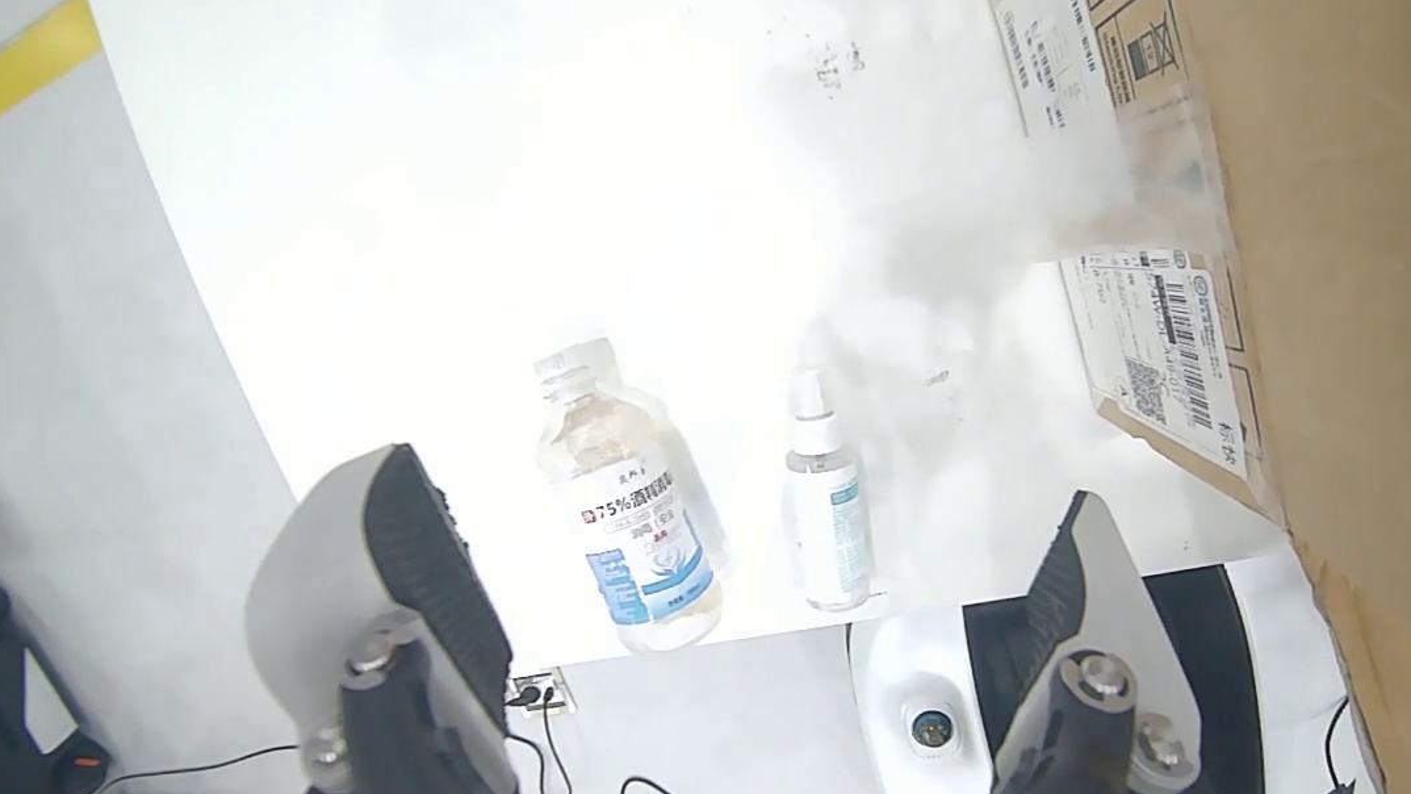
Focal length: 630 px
1. Is the small white spray bottle's width under 1.8 cm?
No.
2. What length does the small white spray bottle have?
Roughly 13.9 cm at its longest.
